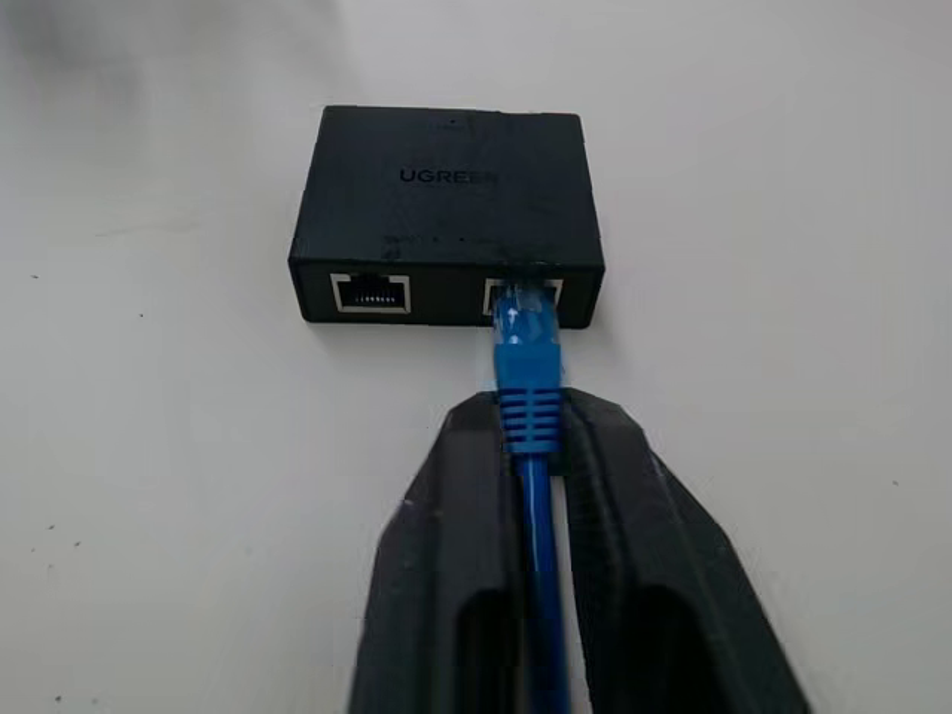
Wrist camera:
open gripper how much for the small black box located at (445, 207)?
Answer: ~5.4 cm.
